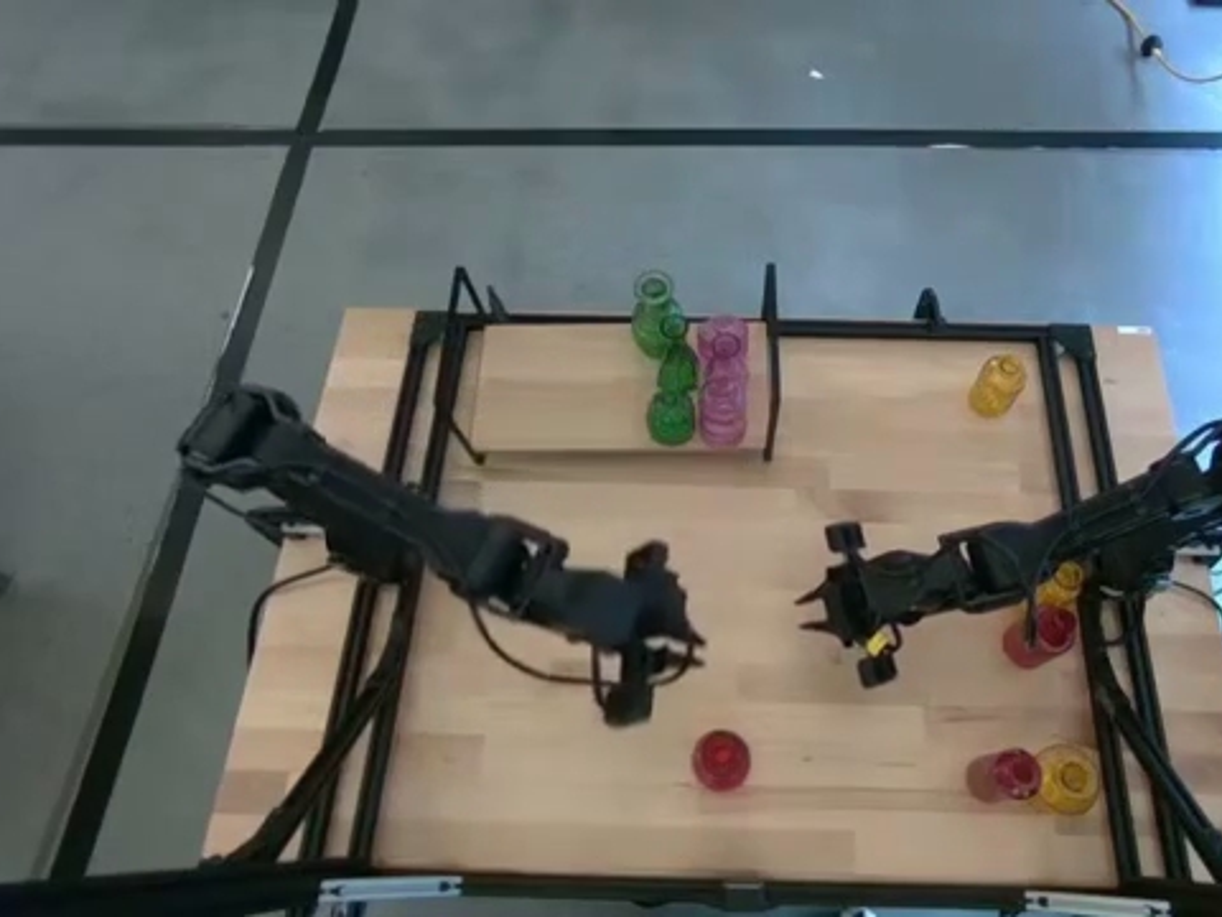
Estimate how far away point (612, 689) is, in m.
0.759
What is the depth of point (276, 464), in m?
0.649
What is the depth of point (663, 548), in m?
0.823
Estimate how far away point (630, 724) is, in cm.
74.6
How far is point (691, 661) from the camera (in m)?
0.819
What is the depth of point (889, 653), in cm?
90.0
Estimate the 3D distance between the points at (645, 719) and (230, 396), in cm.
45.8
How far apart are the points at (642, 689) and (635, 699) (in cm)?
1.2
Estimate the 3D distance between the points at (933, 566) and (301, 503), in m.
0.616
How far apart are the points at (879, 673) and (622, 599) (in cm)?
33.5
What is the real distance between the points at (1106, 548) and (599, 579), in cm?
59.7
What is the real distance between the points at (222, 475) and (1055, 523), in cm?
73.1
